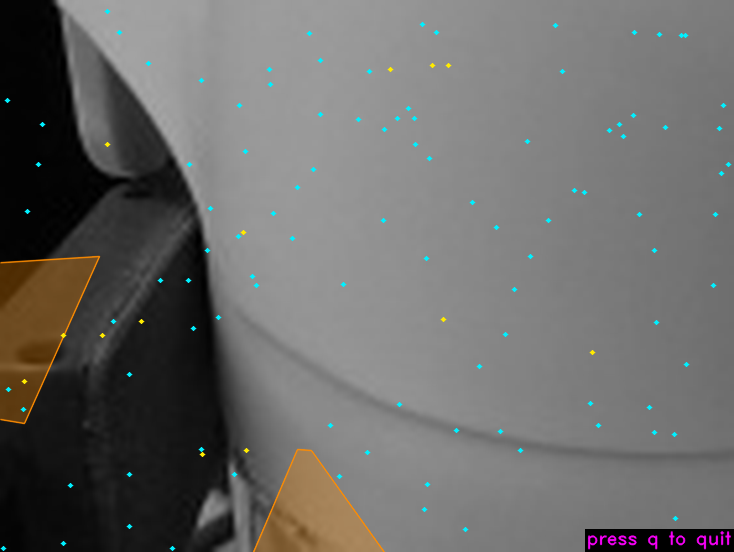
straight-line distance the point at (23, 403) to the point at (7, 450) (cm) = 0.3
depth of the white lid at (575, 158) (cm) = 5.8
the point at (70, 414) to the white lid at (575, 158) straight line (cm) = 3.4
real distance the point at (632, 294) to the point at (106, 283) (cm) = 3.6
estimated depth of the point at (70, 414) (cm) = 7.1
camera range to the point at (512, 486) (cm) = 7.0
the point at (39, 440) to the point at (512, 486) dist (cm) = 2.9
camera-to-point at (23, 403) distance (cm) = 7.1
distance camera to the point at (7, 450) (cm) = 7.2
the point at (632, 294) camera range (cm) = 6.2
